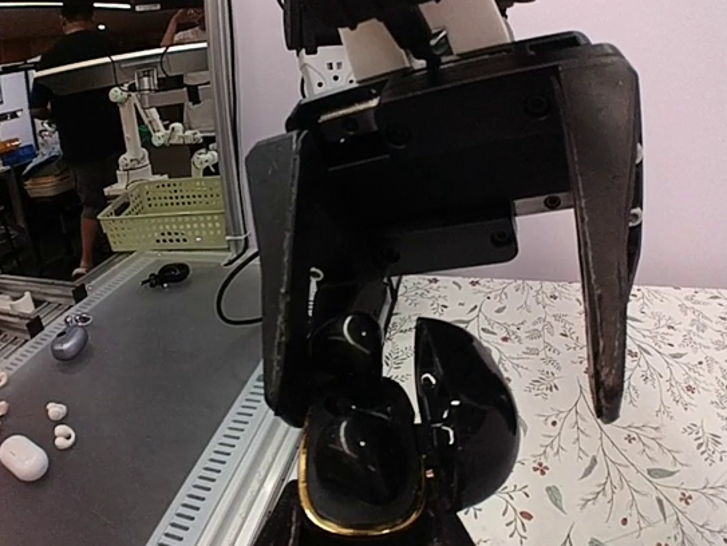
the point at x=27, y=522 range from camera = 11.1 in.
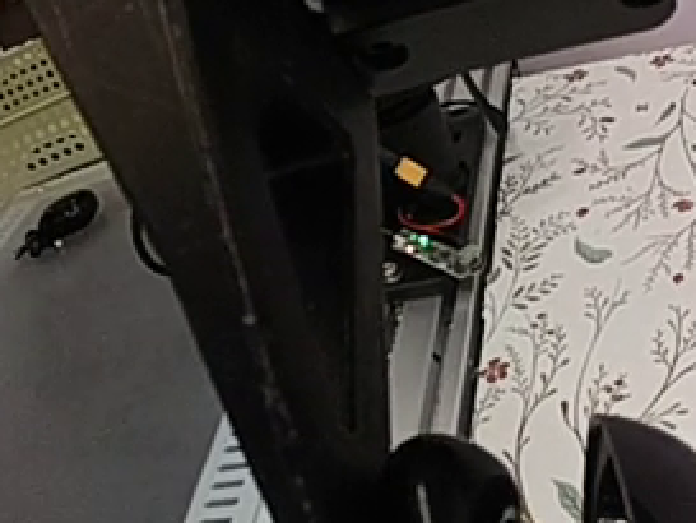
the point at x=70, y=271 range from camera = 25.5 in.
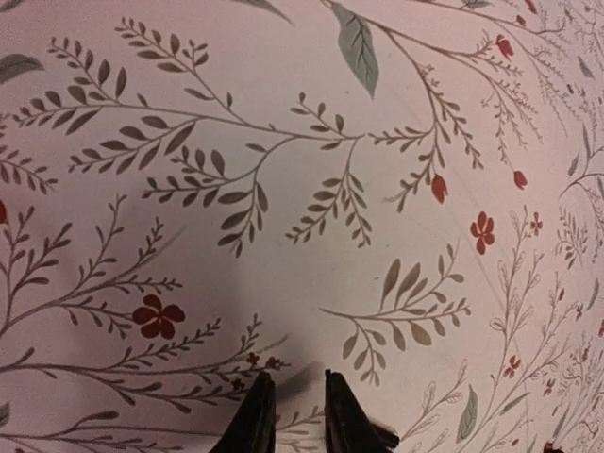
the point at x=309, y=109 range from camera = 3.9 in.
